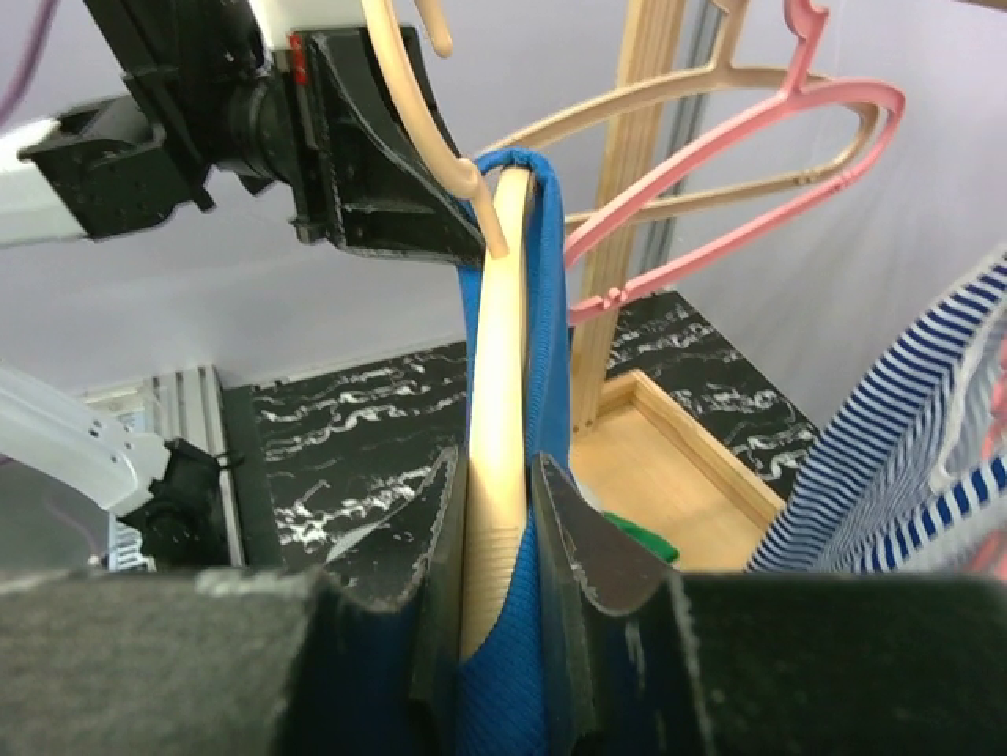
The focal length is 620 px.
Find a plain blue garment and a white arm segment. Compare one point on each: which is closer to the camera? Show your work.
Plain blue garment: pixel (501, 685), depth ≈ 9.9 cm
White arm segment: pixel (33, 211), depth ≈ 34.1 cm
Compare the depths: 9.9 < 34.1
Closer to the camera: plain blue garment
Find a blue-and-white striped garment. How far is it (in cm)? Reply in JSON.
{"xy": [897, 492], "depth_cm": 39.2}
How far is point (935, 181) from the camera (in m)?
0.614
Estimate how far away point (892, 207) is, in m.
0.663
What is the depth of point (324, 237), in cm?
31.3
